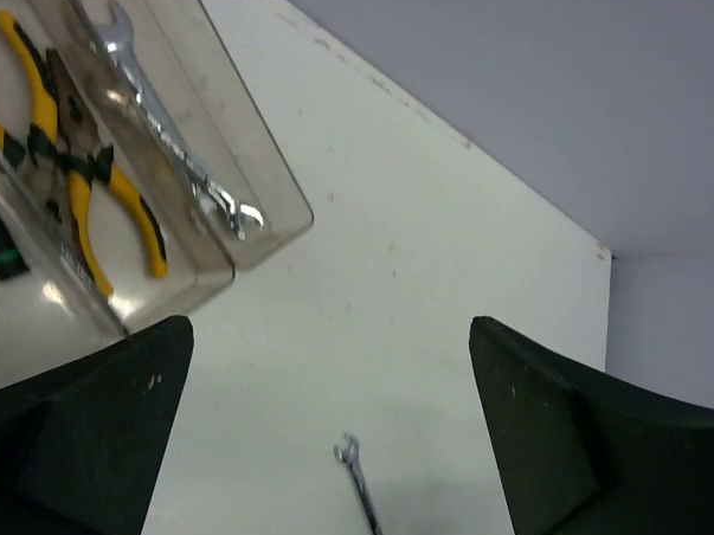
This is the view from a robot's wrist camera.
the bins at (275, 227) depth value: 40 centimeters.
end effector lateral offset to the bins at (275, 227): 6 centimeters to the left.
